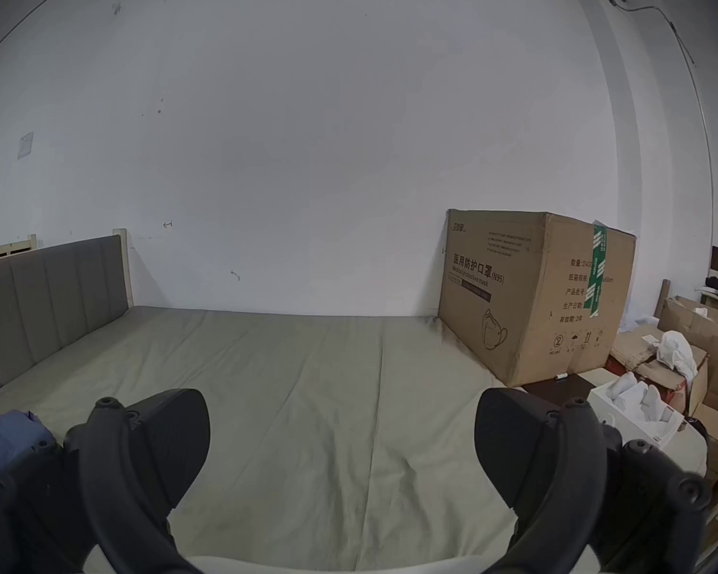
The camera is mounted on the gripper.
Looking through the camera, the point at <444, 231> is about 116.5 cm away.
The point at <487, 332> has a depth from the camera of 83.8 cm.
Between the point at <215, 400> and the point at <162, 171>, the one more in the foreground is the point at <215, 400>.
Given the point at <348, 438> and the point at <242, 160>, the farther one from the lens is the point at <242, 160>.
